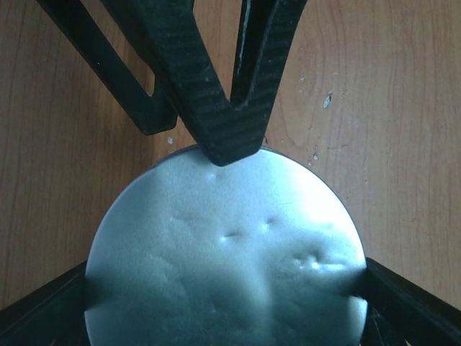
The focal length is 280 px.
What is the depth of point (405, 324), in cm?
6.8
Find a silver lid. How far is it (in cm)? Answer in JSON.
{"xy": [240, 252], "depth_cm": 8.1}
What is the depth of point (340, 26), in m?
0.17
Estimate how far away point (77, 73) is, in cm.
16.0
